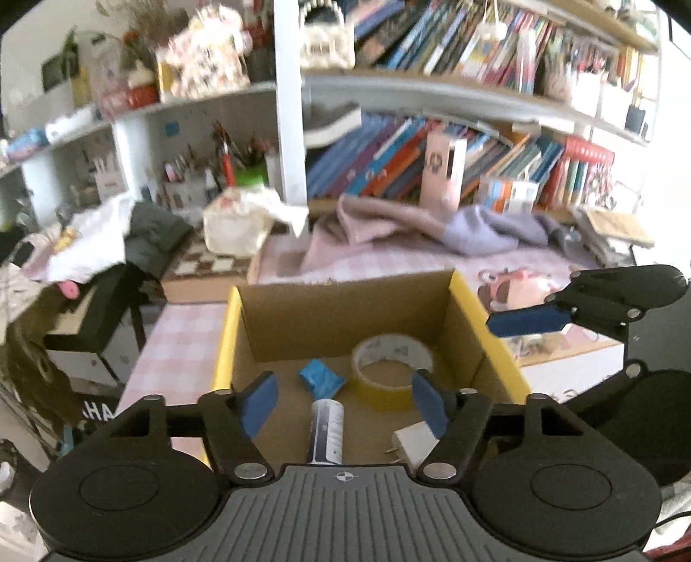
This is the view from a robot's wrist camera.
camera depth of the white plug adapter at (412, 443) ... 27 cm
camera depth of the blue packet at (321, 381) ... 34 cm
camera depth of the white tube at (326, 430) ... 28 cm
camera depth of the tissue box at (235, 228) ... 45 cm
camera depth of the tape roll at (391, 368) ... 37 cm
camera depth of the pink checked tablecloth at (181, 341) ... 41 cm
